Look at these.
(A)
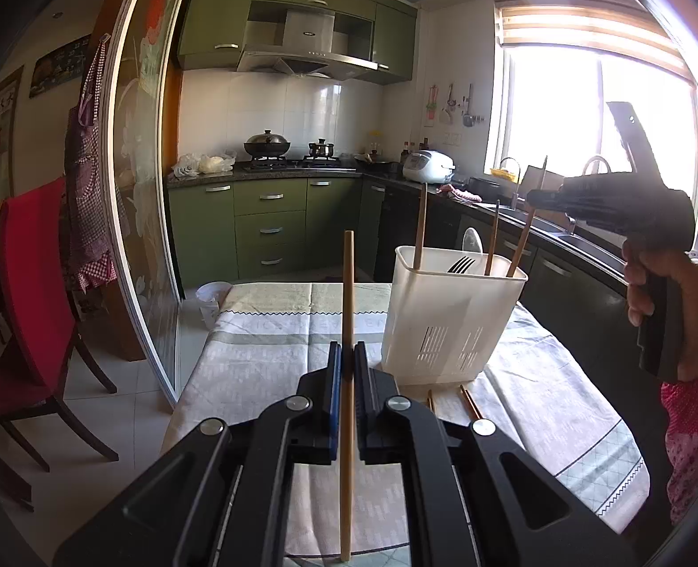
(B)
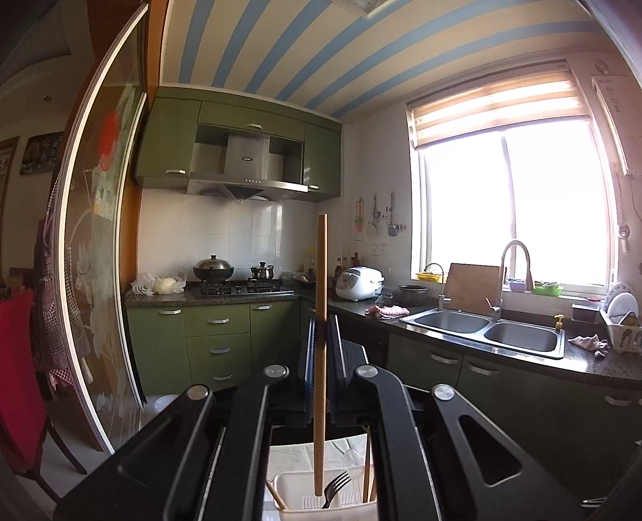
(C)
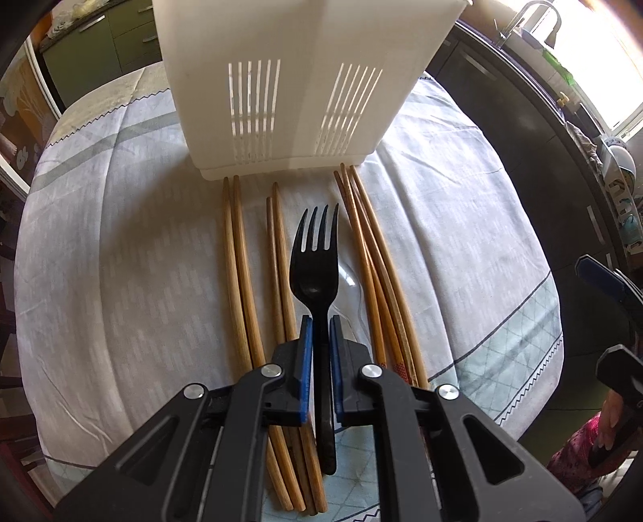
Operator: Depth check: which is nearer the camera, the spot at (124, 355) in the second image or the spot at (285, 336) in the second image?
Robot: The spot at (124, 355) in the second image
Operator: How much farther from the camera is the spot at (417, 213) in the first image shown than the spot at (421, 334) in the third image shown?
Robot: 1.21 metres
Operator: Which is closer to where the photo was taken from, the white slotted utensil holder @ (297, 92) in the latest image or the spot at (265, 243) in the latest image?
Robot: The white slotted utensil holder @ (297, 92) in the latest image
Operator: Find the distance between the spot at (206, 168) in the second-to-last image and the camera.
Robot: 1.86 metres
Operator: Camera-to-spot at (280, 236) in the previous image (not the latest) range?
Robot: 2.32 metres
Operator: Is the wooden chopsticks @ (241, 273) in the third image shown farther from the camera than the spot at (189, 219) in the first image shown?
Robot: No
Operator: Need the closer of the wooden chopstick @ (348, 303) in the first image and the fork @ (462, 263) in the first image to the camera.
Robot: The wooden chopstick
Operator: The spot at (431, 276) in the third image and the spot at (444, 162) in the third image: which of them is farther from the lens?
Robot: The spot at (444, 162) in the third image
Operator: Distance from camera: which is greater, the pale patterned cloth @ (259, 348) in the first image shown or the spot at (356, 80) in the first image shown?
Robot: The spot at (356, 80) in the first image shown
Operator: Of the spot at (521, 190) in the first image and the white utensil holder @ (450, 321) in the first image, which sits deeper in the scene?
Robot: The spot at (521, 190) in the first image
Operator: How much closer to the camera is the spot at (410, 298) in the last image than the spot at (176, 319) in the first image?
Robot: 1.15 metres
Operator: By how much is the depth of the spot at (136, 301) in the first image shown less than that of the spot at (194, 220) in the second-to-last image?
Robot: 1.23 metres
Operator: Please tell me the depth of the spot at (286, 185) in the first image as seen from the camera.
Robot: 1.57 metres
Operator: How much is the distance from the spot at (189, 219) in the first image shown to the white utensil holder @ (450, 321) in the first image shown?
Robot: 1.58 metres
